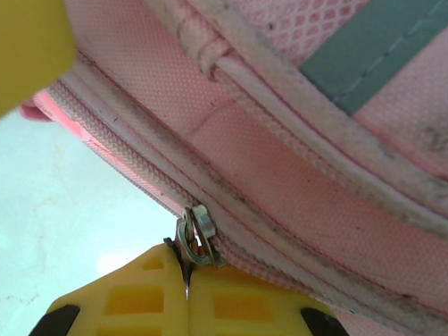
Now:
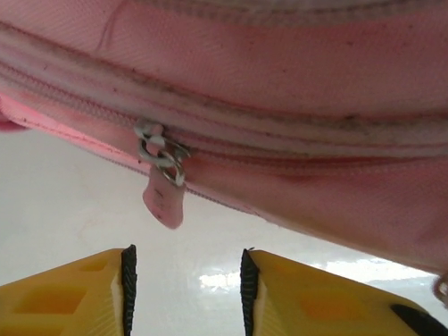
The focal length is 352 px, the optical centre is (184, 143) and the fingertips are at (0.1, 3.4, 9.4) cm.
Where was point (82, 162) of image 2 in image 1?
[64, 145]
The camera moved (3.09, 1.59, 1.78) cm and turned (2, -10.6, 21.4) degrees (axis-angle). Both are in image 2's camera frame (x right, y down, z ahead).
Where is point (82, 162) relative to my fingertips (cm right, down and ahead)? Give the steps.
Same point in image 1: (64, 145)
Lens distortion: small
Corrected for the turn = (64, 145) rotated by (-2, 10.6, -21.4) degrees = (142, 187)
Shift in x = 142 - 82 = 60 px
Pixels from centre = 142 - 184 = -42 px
Depth = (focal length * move right - pixels from centre * move ahead) / shift = (352 * 3.09 - (-42) * 1.78) / 60 = (1087.68 - (-74.76)) / 60 = 1162.44 / 60 = 19.4 cm
Right of the camera = (x - centre x) * depth / focal length = (82 - 184) * 19.4 / 352 = -5.6 cm
Down from the camera = (y - centre y) * depth / focal length = (162 - 143) * 19.4 / 352 = 1.0 cm
From the fingertips = (right, down, depth) - fingertips = (-5.6, 1.0, 19.4) - (0.1, 3.4, 9.4) = (-5.7, -2.4, 10.0) cm
Between the fingers? no
